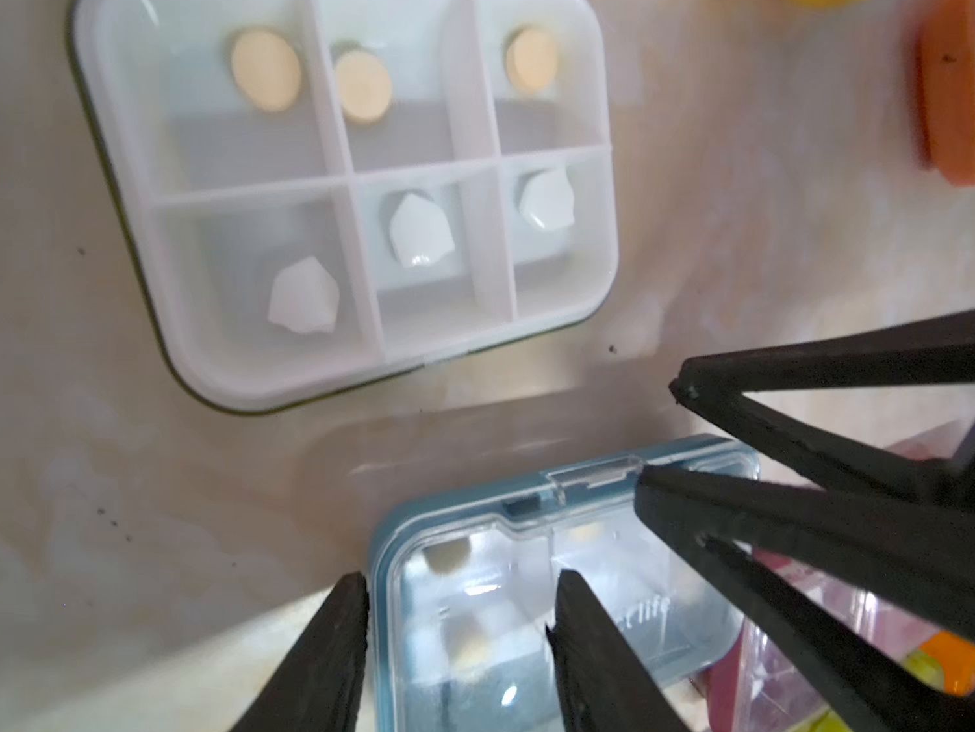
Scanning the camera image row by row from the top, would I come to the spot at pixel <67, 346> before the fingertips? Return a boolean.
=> true
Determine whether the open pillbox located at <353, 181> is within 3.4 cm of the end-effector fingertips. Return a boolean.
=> false
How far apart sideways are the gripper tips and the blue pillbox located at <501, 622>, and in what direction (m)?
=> 0.013 m right
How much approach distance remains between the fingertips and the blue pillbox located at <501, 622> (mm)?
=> 8 mm
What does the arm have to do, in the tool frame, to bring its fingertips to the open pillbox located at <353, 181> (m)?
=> 0.017 m left, then 0.080 m up, then 0.018 m forward
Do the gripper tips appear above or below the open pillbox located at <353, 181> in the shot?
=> below
